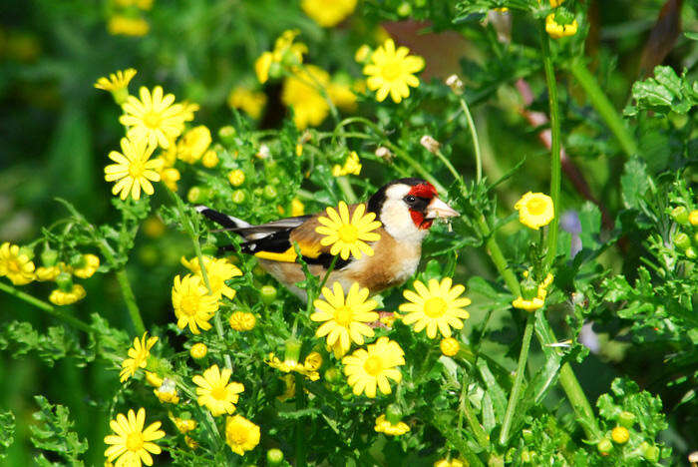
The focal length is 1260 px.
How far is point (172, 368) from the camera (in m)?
0.499
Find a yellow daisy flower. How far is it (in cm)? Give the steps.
Position in the image: (344, 315)
Endpoints: (333, 345), (355, 282)
Span in the image = √((355 − 333)² + (345 − 282)²) = 67 px
Real span ≈ 2.5 cm
Distance from the camera = focal length × real span / span in the image = 1260 × 2.5 / 67 = 47.0 cm
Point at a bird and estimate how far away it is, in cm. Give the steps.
Position in the image: (367, 271)
Endpoints: (219, 251), (459, 214)
Span in the image = √((459 − 219)² + (251 − 214)²) = 243 px
Real span ≈ 11.5 cm
Distance from the camera = focal length × real span / span in the image = 1260 × 11.5 / 243 = 59.6 cm
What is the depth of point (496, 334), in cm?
57.6
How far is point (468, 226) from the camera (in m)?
0.533
